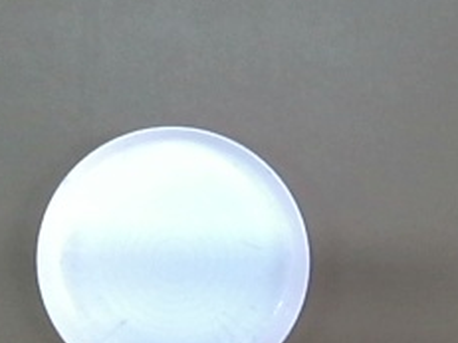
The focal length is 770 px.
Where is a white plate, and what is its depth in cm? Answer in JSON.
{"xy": [173, 258], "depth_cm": 53.0}
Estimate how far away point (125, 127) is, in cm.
52.0
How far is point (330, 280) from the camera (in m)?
0.541
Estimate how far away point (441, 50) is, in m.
0.514
